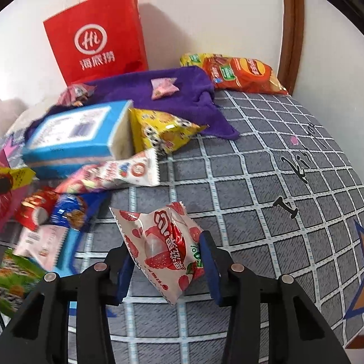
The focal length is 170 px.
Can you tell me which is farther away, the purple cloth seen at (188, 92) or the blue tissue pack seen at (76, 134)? purple cloth
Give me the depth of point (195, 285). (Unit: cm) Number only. 12.1
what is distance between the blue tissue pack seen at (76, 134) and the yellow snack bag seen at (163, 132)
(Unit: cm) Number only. 9.8
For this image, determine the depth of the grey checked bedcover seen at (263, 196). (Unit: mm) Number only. 172
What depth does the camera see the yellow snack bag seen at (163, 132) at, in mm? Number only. 181
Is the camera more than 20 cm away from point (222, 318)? No.
